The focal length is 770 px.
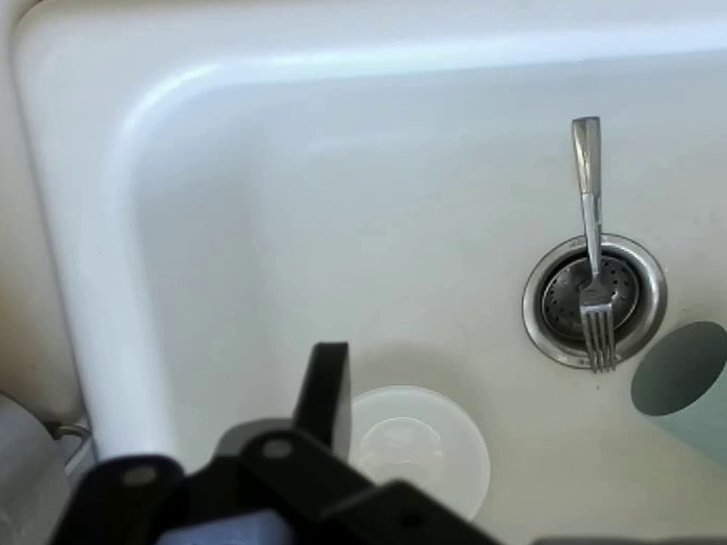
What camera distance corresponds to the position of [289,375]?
0.607 metres

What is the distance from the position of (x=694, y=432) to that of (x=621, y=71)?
0.259 meters

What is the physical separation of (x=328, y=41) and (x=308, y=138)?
18.8 centimetres

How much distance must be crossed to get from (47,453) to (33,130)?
15.9cm

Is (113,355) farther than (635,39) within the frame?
Yes

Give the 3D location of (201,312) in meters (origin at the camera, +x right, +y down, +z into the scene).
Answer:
(-0.104, 0.026, 0.506)

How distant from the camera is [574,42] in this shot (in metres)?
0.352

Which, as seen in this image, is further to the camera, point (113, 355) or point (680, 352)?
point (680, 352)

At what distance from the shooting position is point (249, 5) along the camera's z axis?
35.9cm

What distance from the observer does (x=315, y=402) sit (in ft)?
0.429

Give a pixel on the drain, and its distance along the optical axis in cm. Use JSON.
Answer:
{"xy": [649, 305], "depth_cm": 57.9}

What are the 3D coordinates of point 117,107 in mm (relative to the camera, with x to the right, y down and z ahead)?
(-117, -78, 376)

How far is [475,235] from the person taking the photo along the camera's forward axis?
56.7 centimetres

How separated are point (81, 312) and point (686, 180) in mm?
412

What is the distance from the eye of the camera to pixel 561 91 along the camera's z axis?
1.743 ft

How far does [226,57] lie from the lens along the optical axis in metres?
0.368

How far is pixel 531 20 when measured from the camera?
13.74 inches

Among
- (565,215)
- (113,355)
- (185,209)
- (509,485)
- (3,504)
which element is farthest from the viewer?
(509,485)

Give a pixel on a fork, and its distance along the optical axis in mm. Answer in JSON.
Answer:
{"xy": [595, 291], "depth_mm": 578}
